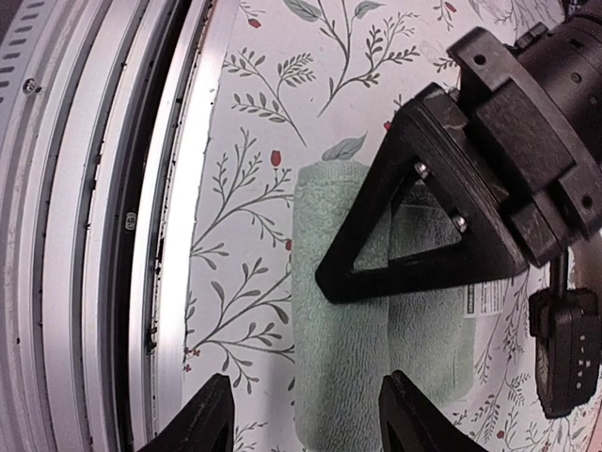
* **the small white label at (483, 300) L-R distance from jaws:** right: 12 centimetres
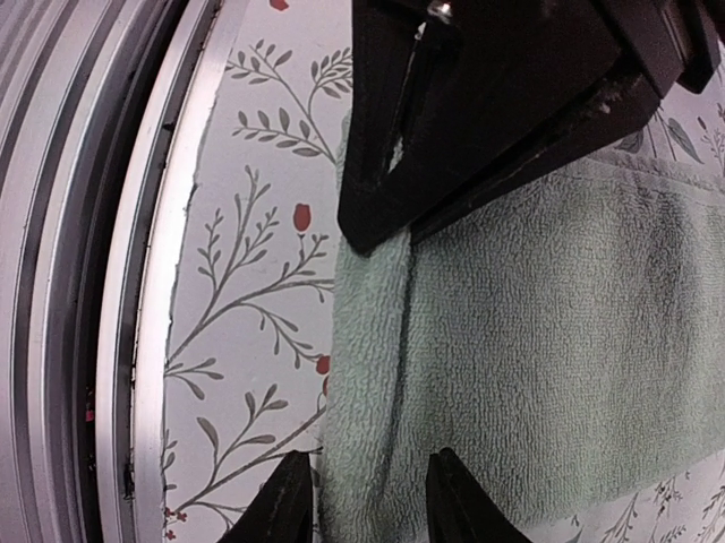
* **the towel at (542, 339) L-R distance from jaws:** right: 6 centimetres
